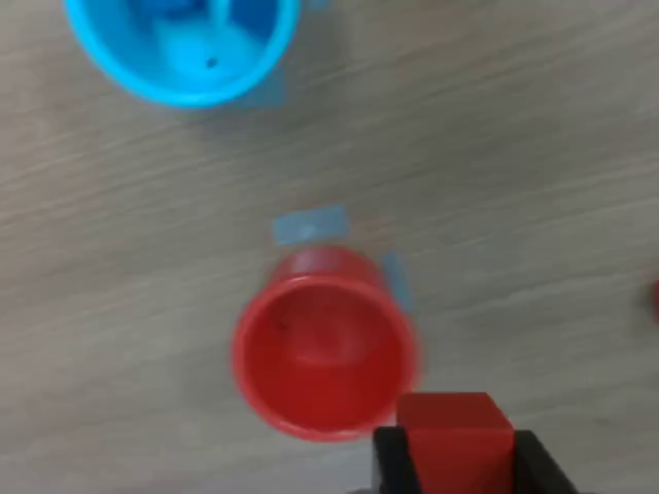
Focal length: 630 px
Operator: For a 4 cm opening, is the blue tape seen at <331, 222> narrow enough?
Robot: yes
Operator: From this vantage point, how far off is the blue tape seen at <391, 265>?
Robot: 37.5 cm
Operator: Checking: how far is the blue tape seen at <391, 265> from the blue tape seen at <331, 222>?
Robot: 4.5 cm
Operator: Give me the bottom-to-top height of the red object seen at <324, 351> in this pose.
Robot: 7.6 cm
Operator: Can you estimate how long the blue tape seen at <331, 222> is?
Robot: 4.5 cm
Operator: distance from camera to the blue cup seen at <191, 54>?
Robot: 33.5 cm
